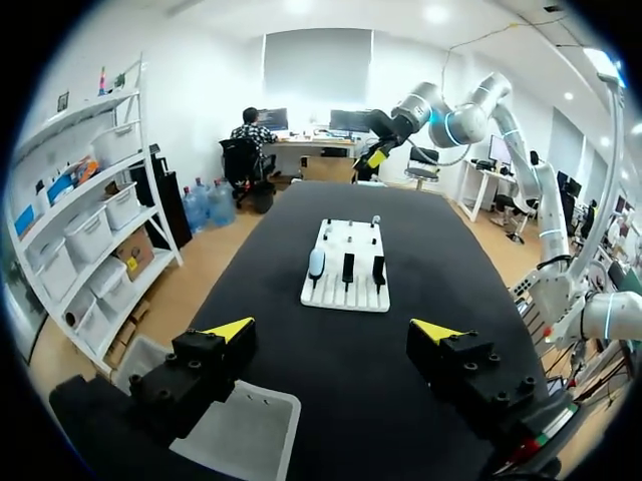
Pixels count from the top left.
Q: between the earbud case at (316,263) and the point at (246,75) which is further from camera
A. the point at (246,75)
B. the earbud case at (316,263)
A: A.
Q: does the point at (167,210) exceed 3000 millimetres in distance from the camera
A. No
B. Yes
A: A.
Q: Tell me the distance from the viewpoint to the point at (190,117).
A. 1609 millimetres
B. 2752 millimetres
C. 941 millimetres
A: A.
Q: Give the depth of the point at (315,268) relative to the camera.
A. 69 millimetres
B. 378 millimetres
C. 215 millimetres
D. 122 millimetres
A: B.
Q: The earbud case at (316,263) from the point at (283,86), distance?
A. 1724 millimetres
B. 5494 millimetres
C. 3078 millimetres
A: C.
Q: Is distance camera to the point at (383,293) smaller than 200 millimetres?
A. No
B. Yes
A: A.
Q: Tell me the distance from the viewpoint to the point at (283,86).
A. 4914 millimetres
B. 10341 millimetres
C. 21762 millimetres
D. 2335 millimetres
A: D.
